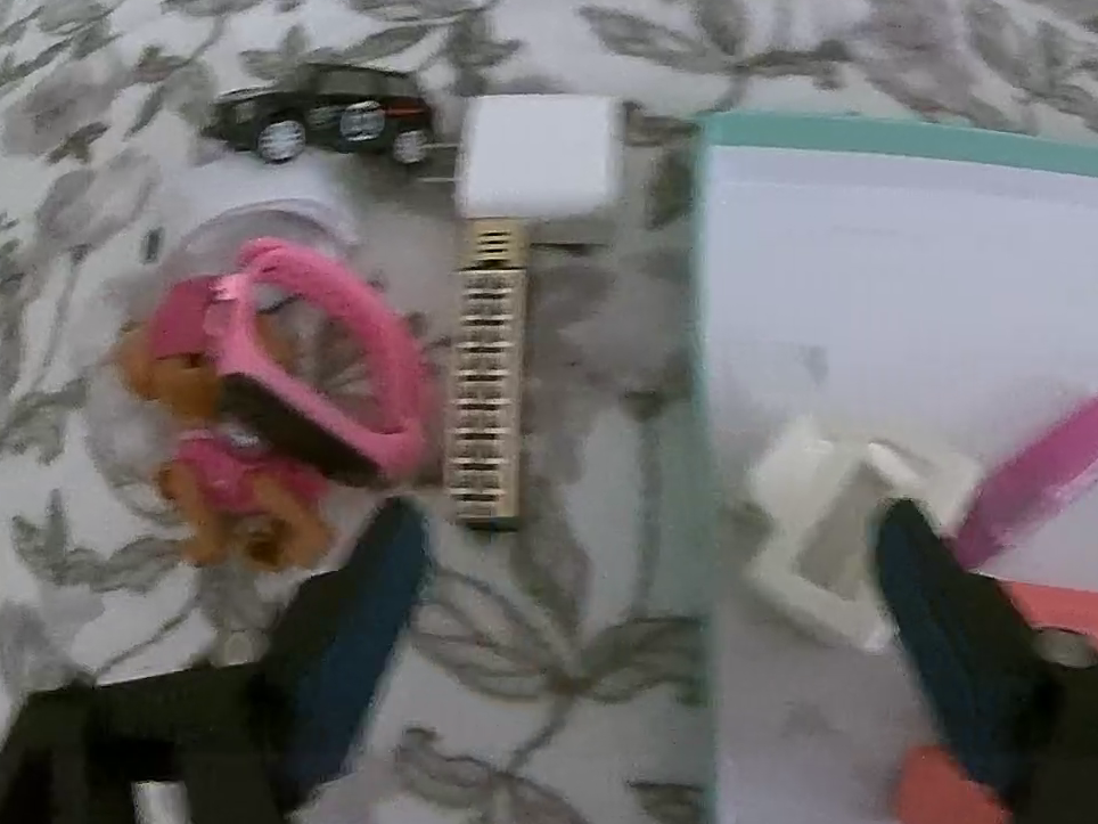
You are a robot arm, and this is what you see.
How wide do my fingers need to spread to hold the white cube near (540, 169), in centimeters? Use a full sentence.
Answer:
The real width of the white cube near (540, 169) is roughly 4.5 cm.
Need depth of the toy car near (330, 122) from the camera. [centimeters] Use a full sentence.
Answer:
The toy car near (330, 122) appears at a camera distance of 17.2 cm.
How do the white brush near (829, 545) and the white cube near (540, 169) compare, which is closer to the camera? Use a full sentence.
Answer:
The white brush near (829, 545) and the white cube near (540, 169) differ in depth, and the closer of them is the white brush.
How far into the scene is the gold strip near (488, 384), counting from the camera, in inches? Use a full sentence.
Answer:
In camera coordinates, the gold strip near (488, 384) has a depth of 6.5 in.
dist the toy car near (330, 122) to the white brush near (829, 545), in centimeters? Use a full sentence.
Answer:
The distance of the toy car near (330, 122) from the white brush near (829, 545) is about 16.6 cm.
